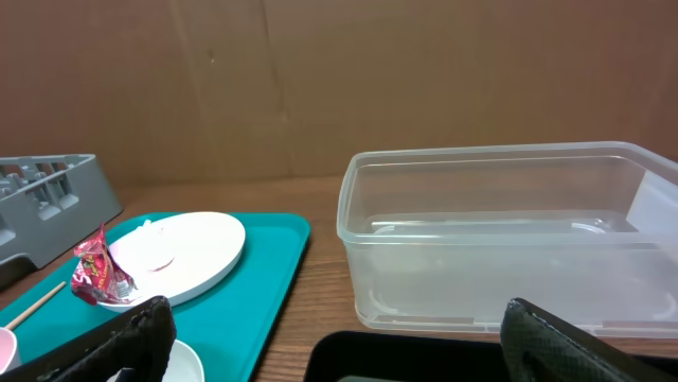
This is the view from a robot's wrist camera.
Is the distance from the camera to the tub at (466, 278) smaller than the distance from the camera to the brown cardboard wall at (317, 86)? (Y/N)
Y
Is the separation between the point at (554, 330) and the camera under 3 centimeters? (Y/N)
N
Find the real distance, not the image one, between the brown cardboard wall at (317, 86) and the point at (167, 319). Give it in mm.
About 522 millimeters, straight-line.
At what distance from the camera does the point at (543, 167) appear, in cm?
I'd estimate 40.5 centimeters.
